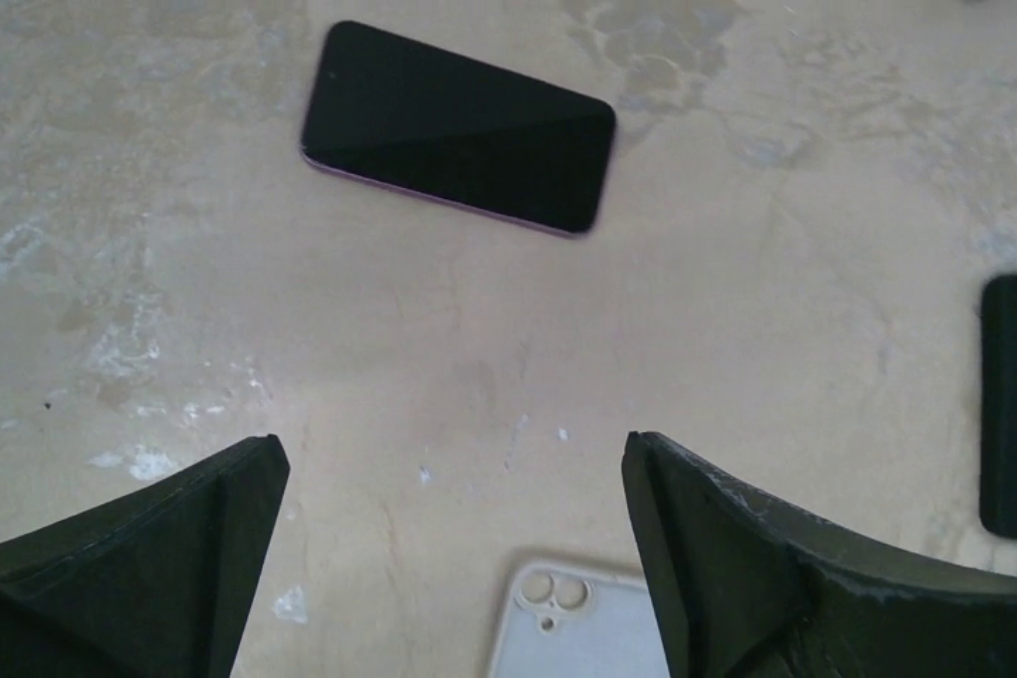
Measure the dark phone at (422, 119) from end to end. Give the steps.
Real size ≈ 14.3 cm
Edges: (314, 88), (604, 173)
Size in the image = √((604 - 314)² + (173 - 88)²) = 302 px
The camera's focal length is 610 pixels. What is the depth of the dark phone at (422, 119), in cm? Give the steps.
Depth = focal length · real size / size in the image = 610 · 14.3 / 302 = 28.9 cm
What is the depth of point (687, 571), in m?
0.106
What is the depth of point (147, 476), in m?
0.271
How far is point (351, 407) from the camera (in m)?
0.286
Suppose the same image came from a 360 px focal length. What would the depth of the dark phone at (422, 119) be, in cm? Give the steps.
Depth = focal length · real size / size in the image = 360 · 14.3 / 302 = 17.0 cm
